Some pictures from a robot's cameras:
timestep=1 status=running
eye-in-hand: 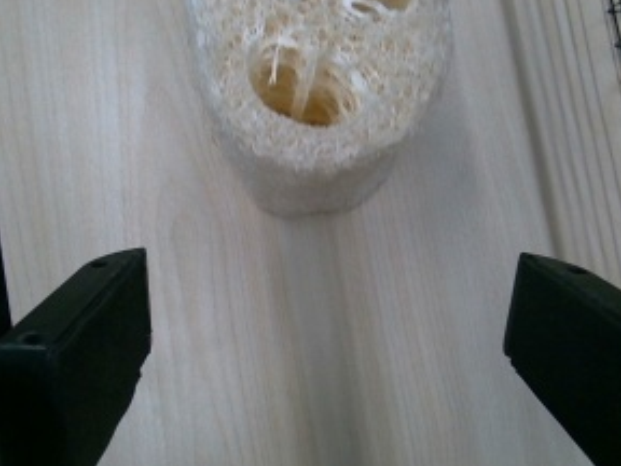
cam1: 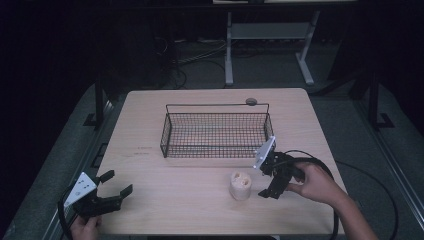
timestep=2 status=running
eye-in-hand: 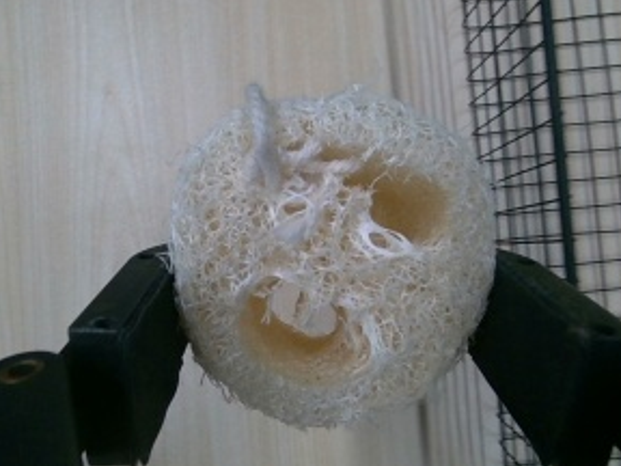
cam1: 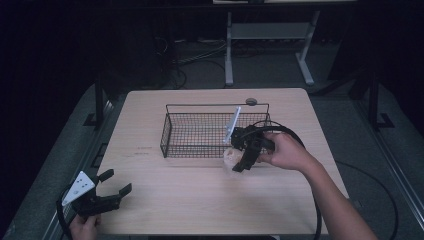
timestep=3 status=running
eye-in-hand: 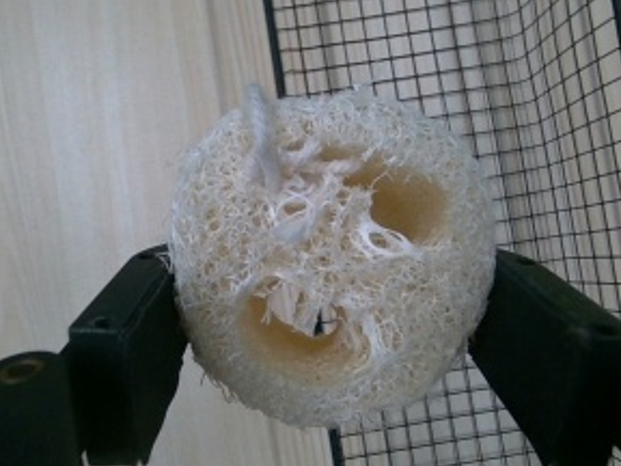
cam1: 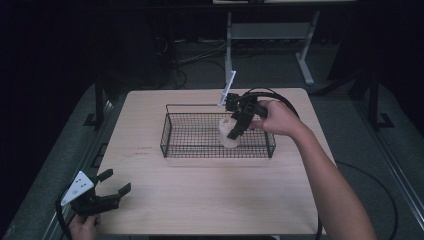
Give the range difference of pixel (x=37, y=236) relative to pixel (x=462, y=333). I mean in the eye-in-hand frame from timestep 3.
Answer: 7.3 in
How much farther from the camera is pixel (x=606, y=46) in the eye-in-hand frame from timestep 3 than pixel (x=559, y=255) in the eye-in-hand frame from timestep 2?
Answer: 2.1 in
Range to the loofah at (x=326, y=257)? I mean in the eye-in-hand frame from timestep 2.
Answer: 2.7 in
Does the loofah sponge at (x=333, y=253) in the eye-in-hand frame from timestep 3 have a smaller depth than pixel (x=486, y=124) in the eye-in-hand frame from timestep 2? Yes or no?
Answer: Yes
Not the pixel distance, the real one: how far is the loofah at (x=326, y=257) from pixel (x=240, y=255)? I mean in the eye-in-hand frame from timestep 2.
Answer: 0.5 in
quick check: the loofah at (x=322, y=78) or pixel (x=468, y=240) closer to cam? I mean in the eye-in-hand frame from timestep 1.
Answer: The loofah at (x=322, y=78)
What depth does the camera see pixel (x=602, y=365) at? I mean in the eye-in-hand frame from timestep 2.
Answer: 2.6 in
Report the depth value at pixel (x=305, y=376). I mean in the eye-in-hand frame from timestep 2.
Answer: 2.8 in
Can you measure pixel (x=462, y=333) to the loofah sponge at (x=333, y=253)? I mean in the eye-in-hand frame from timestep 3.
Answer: 1.0 in
